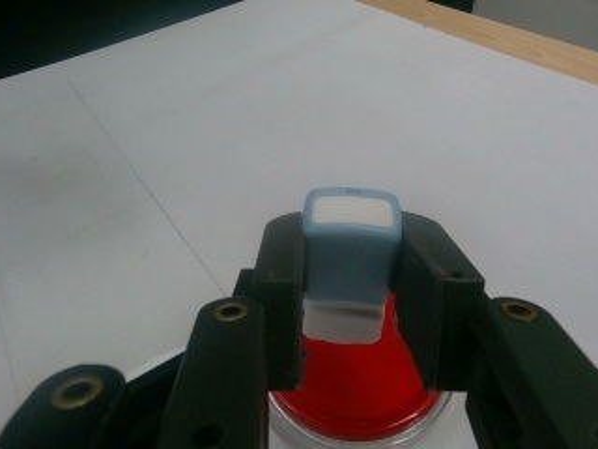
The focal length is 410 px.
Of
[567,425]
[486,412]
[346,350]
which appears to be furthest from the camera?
[346,350]

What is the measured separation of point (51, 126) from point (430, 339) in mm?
336

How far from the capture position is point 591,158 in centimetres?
23.4

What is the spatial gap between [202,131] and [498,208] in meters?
0.200

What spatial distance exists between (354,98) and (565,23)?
56.76 inches

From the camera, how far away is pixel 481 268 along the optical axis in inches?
7.47

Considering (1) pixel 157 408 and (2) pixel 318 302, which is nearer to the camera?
(1) pixel 157 408

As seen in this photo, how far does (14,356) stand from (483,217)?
0.769ft

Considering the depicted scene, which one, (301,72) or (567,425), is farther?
(301,72)

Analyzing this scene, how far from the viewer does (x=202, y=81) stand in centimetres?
34.2

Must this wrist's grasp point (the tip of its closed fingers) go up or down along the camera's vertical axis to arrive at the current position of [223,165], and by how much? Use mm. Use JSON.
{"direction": "up", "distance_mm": 44}

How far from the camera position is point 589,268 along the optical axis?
18.4cm

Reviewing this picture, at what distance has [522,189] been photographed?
22.2 centimetres

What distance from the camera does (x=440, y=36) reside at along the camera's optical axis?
36.1 cm

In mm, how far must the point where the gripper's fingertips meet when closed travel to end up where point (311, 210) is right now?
23

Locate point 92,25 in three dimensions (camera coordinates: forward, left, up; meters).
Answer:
(0.468, 0.235, 0.227)

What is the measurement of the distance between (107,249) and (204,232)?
0.053 m

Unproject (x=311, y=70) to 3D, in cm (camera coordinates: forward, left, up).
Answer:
(33.9, -1.1, 12.9)

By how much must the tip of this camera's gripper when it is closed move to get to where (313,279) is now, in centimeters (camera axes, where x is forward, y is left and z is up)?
(-1.5, 0.9, -0.7)

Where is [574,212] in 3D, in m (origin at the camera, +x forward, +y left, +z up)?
(0.208, -0.145, 0.006)

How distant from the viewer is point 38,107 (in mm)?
336

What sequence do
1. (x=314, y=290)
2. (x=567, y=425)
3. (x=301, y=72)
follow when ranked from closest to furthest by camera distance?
(x=567, y=425)
(x=314, y=290)
(x=301, y=72)

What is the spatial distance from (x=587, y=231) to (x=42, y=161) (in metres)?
0.336

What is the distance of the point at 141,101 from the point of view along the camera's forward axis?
32.8 cm

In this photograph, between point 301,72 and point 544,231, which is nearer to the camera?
point 544,231

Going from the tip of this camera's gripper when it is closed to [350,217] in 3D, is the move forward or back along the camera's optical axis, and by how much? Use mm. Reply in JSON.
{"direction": "back", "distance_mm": 21}

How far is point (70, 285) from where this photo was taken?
20.8 centimetres
